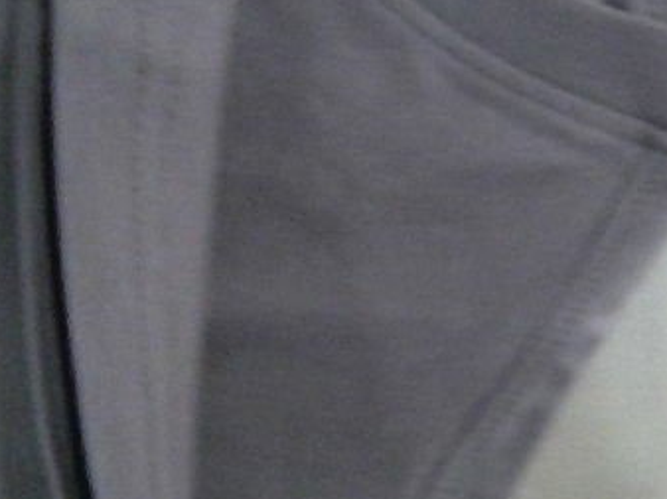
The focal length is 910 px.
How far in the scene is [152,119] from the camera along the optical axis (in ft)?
0.52

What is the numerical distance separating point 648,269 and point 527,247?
0.078ft

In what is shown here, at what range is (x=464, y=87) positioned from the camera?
6.46 inches

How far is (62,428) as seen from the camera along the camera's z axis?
0.516 ft

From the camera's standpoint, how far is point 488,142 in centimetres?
16.4

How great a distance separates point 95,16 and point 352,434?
8.3 cm

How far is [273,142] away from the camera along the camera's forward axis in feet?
0.53

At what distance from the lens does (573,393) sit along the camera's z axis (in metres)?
0.17

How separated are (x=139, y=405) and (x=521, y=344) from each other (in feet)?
0.22

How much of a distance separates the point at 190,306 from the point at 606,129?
82 millimetres

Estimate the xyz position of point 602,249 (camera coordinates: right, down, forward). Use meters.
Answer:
(0.049, 0.000, 0.164)

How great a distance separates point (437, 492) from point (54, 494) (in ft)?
0.22

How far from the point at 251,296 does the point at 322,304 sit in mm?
12

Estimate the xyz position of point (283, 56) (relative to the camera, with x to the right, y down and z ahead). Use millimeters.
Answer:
(-9, -34, 163)

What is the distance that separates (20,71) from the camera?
0.521 feet

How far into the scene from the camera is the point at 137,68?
0.517 ft

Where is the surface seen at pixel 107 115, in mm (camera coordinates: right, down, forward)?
(-37, -22, 157)

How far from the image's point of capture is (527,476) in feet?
0.53
